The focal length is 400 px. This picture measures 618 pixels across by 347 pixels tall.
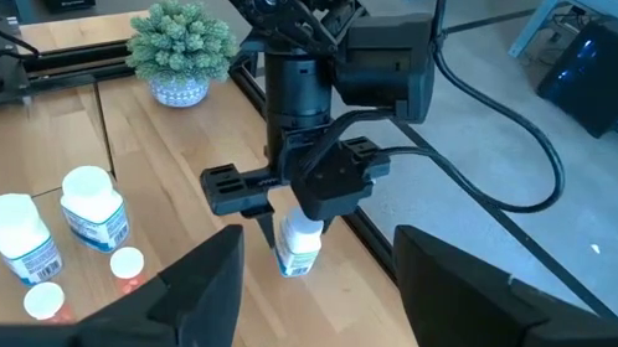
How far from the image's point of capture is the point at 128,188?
1.622 feet

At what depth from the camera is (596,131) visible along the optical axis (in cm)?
259.1

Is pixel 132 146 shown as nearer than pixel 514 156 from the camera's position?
Yes

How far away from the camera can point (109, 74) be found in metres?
0.62

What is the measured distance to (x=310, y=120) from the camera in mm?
339

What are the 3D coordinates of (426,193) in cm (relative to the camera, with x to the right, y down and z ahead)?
(52.7, 9.3, 184.9)

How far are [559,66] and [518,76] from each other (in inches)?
11.13

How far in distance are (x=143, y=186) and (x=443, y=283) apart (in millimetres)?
487

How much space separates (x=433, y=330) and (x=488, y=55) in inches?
129.00

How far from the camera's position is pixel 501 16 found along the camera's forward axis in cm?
353.5

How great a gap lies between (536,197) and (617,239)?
381 millimetres

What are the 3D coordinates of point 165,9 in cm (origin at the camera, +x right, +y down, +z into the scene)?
(-20.1, -23.0, 54.3)

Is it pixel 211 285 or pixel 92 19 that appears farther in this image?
pixel 92 19

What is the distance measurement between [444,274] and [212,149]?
0.52 m

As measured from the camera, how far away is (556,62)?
286.9 cm

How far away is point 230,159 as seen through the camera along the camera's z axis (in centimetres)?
56.9

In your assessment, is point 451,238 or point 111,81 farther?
point 451,238

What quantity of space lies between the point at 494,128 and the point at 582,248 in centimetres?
78.6

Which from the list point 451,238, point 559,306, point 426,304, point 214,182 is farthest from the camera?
point 451,238

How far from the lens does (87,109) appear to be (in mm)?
574

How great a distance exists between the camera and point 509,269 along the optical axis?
167.1 centimetres

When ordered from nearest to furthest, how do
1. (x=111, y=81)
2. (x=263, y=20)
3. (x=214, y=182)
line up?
1. (x=263, y=20)
2. (x=214, y=182)
3. (x=111, y=81)

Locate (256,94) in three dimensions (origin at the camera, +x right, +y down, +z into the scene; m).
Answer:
(-0.090, -0.131, 0.662)
